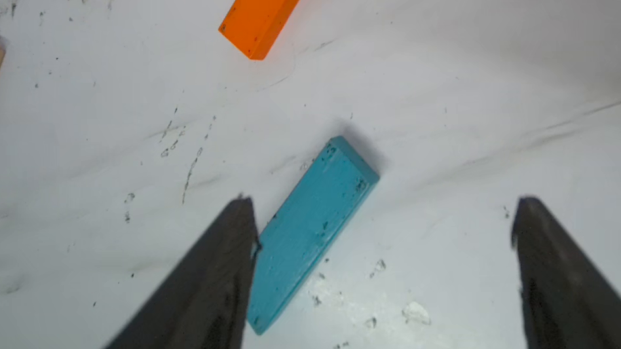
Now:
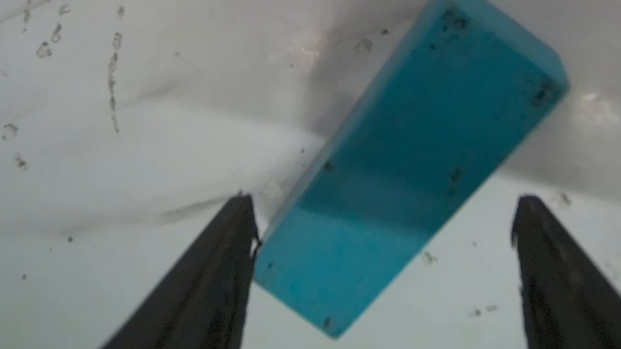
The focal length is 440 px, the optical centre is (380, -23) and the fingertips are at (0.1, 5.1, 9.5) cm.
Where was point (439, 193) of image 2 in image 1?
[318, 234]
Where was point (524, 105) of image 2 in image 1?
[353, 190]
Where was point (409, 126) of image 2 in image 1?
[307, 194]
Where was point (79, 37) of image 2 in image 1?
[183, 148]
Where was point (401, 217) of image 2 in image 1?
[302, 246]
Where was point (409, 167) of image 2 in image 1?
[305, 215]
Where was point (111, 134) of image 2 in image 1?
[179, 204]
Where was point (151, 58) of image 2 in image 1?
[212, 162]
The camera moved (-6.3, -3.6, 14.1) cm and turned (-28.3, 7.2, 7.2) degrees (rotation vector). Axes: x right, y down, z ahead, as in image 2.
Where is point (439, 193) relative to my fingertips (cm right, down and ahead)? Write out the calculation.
Match in image 1: (318, 234)
Lens distortion: small, but non-square pixels can throw off triangulation
Depth by eye: about 9.4 cm
Right of the camera: about 1.3 cm
Down from the camera: about 4.3 cm
Offset = (right, down, depth) - fingertips = (1.3, 4.3, 9.4) - (0.1, 5.1, 9.5) = (1.2, -0.8, -0.1) cm
Would the fingertips close on that exact spot? yes
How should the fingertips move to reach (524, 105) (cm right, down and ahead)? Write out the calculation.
Match in image 1: (353, 190)
Lens distortion: small
Without the rotation = (353, 190) rotated by (28.3, -7.2, -7.2) degrees = (313, -36)
Disparity in x = 313 - 524 = -211 px
Pixels from centre = 313 - 380 = -67 px
Depth = (focal length * move right - pixels from centre * move ahead) / disparity = (440 * (-6.3) - (-67) * 14.1) / (-211) = (-2772 - (-944.7)) / (-211) = -1827.3 / (-211) = 8.7 cm
Right of the camera: about 2.8 cm
Down from the camera: about 2.3 cm
Offset = (right, down, depth) - fingertips = (2.8, 2.3, 8.7) - (0.1, 5.1, 9.5) = (2.7, -2.8, -0.8) cm
Would the fingertips close on that exact spot? no
